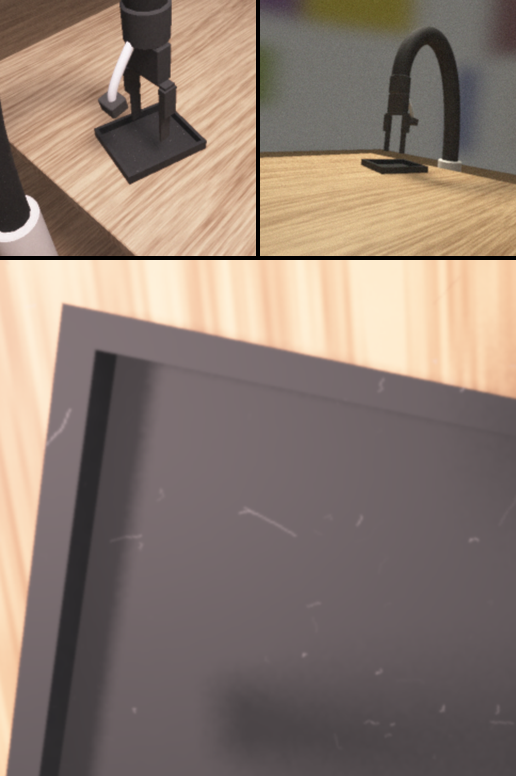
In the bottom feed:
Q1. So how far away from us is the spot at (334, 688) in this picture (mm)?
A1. Roughly 154 mm.

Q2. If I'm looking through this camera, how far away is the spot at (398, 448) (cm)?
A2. Roughly 14 cm.

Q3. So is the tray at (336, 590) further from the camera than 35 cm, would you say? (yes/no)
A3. No.

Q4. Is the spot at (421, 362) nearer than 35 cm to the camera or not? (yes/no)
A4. Yes.

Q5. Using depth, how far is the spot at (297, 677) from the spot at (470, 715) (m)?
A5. Roughly 0.04 m.

